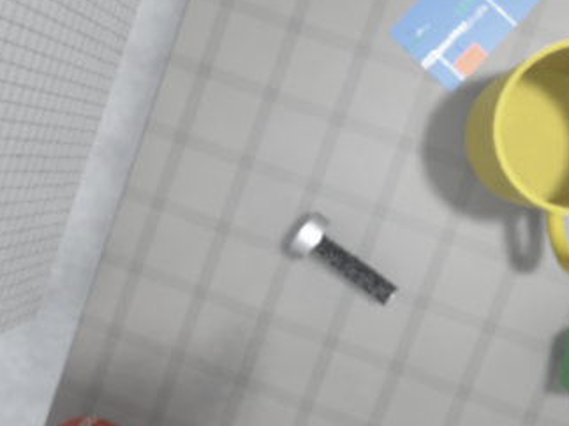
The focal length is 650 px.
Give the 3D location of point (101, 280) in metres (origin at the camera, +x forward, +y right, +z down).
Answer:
(0.432, -0.121, 0.045)

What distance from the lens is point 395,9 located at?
39.8cm

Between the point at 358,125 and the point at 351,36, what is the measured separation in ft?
0.184

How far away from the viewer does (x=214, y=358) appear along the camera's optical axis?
42.7 cm

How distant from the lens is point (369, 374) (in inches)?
16.37

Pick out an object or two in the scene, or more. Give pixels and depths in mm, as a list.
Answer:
- bolt [340,259]: 392 mm
- card [469,9]: 392 mm

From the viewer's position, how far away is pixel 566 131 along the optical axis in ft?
1.271

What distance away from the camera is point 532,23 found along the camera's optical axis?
0.389m

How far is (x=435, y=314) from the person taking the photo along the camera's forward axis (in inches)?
16.07

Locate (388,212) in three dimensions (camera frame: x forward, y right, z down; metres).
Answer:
(0.407, 0.066, -0.001)

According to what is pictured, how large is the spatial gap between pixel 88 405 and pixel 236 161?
19.3 centimetres

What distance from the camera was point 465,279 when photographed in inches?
15.93

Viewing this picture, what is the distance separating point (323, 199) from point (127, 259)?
135 mm

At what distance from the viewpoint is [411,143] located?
0.403m
